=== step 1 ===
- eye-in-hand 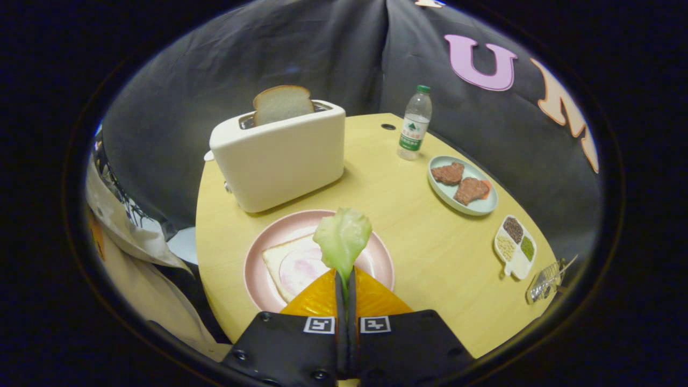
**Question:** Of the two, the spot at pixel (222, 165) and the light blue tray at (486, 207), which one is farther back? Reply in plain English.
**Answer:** The more distant is the light blue tray at (486, 207).

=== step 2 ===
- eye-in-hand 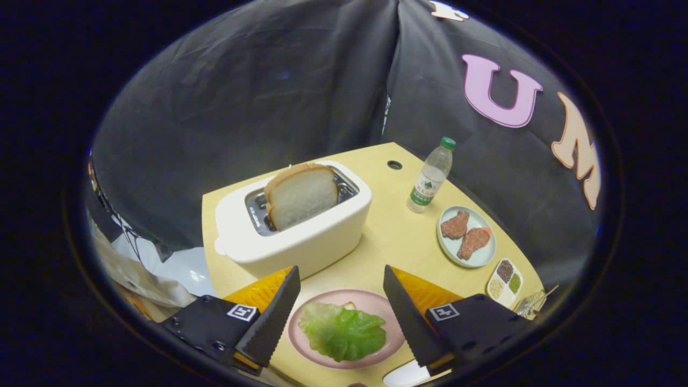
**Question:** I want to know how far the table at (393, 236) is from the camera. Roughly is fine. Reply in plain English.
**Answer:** It's about 389 mm away.

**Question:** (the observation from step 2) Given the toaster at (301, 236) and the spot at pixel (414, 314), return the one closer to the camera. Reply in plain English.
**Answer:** Should be the spot at pixel (414, 314).

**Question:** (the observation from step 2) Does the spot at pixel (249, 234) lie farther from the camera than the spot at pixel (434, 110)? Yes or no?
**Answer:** No.

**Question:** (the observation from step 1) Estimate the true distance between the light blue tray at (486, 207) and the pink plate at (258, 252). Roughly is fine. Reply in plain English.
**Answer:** I'd say 460 mm.

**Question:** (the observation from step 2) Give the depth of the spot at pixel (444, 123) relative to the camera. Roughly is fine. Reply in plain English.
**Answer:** 531 mm or so.

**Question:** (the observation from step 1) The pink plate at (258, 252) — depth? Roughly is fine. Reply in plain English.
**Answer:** The depth is 210 mm.

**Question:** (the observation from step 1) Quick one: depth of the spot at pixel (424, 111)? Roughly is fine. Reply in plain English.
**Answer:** Close to 317 mm.

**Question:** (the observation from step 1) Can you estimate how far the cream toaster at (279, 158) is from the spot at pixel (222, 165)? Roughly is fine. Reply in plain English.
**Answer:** Close to 84 mm.

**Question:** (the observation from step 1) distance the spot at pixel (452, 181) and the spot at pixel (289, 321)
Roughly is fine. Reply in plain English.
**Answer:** Around 415 mm, point to point.

